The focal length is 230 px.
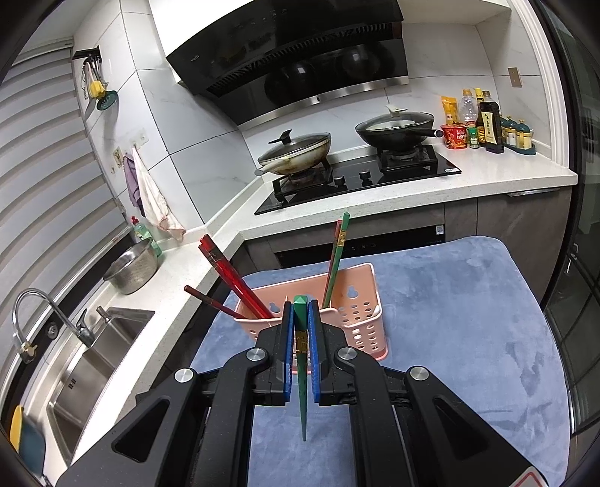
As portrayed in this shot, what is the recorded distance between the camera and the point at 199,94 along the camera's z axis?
2.695ft

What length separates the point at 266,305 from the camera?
1.128 ft

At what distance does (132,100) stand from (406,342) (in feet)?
3.60

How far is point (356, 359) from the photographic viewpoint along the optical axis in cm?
7.4

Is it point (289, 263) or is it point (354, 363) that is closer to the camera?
point (354, 363)

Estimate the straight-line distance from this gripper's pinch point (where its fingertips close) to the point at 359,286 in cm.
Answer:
19.4

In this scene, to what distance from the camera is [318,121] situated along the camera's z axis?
104.1cm

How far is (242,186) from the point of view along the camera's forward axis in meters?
1.10

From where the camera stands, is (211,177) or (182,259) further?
(211,177)

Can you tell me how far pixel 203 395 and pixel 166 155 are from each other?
0.86 meters

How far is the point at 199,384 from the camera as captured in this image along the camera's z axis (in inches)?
2.49

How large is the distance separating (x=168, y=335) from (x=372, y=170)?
0.87 metres

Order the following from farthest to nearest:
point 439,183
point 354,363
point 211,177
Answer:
point 211,177 → point 439,183 → point 354,363

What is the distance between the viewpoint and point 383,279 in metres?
0.45

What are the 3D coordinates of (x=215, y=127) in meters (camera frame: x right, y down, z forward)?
(-0.407, -0.588, 0.935)

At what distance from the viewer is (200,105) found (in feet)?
2.74

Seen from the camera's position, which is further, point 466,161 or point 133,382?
point 466,161

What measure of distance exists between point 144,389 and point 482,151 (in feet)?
4.54

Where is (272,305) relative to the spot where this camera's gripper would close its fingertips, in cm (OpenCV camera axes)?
(-4.5, 4.4, 21.4)

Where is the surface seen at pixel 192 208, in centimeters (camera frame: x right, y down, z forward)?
(-40.9, -16.2, 79.4)

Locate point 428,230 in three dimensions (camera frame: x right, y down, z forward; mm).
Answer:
(400, -67, 653)

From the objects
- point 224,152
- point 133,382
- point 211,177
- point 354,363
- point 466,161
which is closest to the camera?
point 354,363

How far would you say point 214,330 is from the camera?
0.50 meters

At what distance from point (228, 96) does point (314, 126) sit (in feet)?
1.50

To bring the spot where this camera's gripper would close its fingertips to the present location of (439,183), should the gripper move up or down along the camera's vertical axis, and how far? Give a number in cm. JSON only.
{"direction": "up", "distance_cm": 24.0}

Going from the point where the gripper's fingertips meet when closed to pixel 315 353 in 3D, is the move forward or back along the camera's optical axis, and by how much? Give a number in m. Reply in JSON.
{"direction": "back", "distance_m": 0.049}

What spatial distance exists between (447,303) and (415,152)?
0.66 meters
